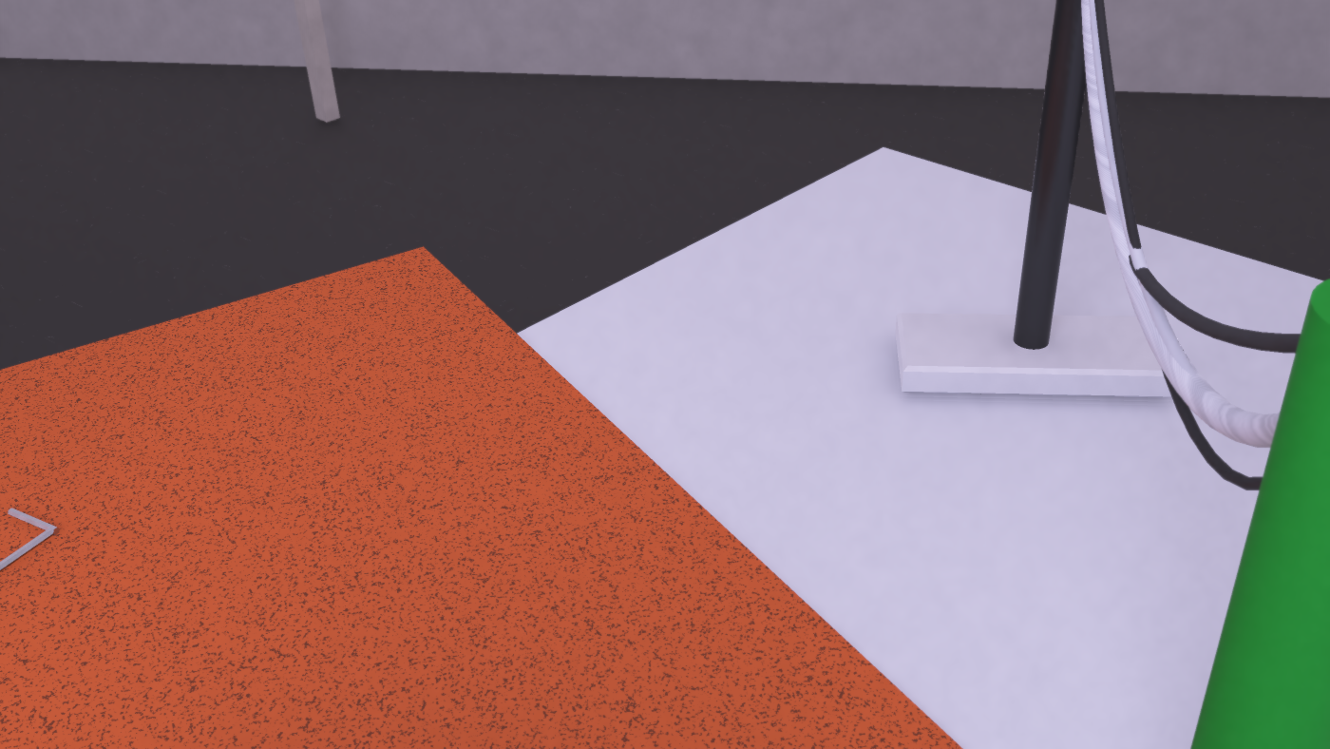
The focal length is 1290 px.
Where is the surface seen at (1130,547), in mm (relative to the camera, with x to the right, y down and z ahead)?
(184, 68, 511)

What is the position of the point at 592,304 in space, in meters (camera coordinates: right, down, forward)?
(-0.039, -0.037, 0.692)

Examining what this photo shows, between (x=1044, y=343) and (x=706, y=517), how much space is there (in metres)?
0.191

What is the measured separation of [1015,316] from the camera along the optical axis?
632 millimetres

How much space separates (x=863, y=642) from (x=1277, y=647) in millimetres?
210

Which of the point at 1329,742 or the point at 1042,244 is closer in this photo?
the point at 1329,742

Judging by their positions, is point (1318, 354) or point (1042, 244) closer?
point (1318, 354)

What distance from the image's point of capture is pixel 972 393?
1.974ft

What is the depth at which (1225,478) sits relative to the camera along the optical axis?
0.332 meters

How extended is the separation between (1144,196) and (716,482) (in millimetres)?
1837

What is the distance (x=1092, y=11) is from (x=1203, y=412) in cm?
21.1

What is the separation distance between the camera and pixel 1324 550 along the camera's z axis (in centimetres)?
25.8

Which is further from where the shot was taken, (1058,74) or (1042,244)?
(1042,244)

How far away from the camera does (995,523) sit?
0.527m

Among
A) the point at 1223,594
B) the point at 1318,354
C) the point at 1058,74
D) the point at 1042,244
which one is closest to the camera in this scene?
the point at 1318,354

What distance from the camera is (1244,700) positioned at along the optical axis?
11.30 inches

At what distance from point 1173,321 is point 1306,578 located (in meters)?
0.418

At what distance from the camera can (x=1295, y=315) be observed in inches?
25.84

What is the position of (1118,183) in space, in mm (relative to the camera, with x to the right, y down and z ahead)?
(158, -66, 450)

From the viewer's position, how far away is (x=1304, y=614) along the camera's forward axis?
26.7 centimetres

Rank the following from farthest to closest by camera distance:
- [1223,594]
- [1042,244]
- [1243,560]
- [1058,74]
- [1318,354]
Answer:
[1042,244] → [1058,74] → [1223,594] → [1243,560] → [1318,354]

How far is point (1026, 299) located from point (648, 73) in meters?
2.252

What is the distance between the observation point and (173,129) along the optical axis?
102.38 inches
